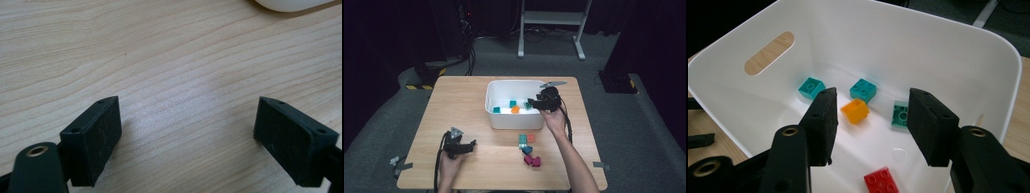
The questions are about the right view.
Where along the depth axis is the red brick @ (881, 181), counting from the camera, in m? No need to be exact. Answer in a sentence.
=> The distance from the camera to the red brick @ (881, 181) is 0.21 meters.
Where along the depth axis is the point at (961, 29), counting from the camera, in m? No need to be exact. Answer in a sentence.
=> The distance from the camera to the point at (961, 29) is 0.15 meters.
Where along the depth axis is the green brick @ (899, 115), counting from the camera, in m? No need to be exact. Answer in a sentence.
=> The distance from the camera to the green brick @ (899, 115) is 0.25 meters.
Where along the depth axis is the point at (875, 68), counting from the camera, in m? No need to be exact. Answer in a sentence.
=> The distance from the camera to the point at (875, 68) is 0.27 meters.
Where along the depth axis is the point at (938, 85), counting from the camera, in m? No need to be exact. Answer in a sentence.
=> The distance from the camera to the point at (938, 85) is 0.22 meters.
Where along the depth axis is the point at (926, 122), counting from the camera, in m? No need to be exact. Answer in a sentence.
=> The distance from the camera to the point at (926, 122) is 0.08 meters.
